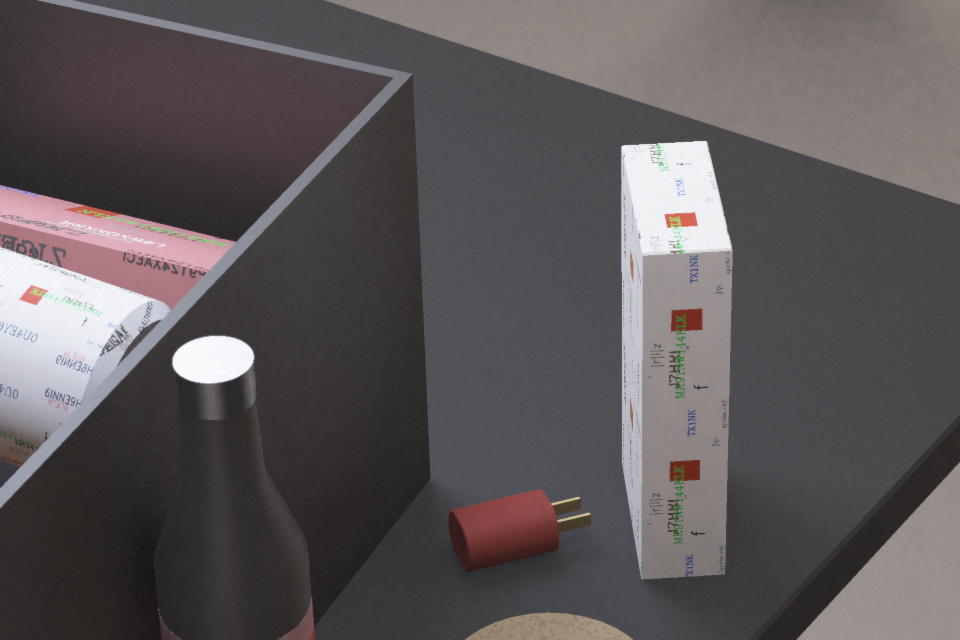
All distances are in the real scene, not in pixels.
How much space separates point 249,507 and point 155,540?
2.43 inches

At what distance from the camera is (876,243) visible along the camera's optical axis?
1.645 metres

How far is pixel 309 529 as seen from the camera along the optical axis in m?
1.372

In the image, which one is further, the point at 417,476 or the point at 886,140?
the point at 886,140

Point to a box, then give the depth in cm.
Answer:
(675, 358), 135.4 cm

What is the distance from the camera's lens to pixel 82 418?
116.2 centimetres

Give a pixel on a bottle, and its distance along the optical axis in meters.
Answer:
(227, 513), 1.191 meters

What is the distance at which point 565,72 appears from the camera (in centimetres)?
364.3

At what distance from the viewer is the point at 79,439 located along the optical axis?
1162 mm

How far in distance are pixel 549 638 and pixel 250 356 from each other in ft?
0.895

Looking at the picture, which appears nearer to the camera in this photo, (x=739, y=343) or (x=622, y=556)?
(x=622, y=556)

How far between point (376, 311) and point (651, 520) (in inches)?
6.07

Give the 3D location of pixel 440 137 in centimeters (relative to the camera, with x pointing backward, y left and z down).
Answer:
(-174.4, 2.2, -10.1)

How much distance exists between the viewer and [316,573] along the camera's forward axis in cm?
139.0

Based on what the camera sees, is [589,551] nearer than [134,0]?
Yes

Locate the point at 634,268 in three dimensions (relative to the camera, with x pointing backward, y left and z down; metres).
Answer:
(-1.366, -0.067, -0.022)

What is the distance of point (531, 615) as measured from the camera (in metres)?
1.398

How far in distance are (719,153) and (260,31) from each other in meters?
0.298

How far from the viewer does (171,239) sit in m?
1.392
